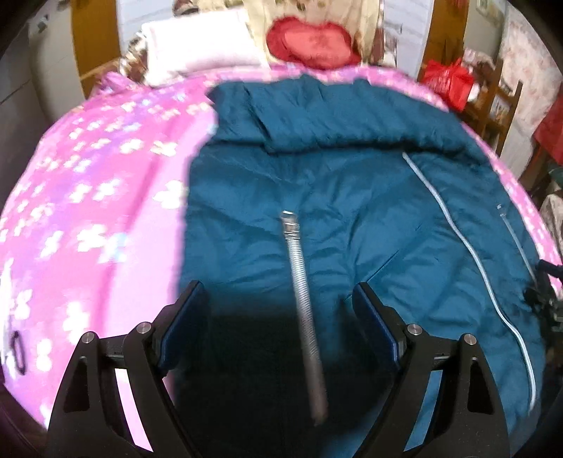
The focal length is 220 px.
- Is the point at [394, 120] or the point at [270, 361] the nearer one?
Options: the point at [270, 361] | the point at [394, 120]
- the point at [270, 361]
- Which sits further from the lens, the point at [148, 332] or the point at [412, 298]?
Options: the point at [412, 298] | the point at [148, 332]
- the point at [412, 298]
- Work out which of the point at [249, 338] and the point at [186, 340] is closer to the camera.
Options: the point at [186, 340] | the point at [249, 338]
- the point at [186, 340]
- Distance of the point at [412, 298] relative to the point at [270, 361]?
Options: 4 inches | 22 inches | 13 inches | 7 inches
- 4 inches
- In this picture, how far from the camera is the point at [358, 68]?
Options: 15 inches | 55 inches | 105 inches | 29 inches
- 29 inches
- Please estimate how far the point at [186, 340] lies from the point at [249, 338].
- 2 inches
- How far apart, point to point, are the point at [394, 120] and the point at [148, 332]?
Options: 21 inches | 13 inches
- 13 inches
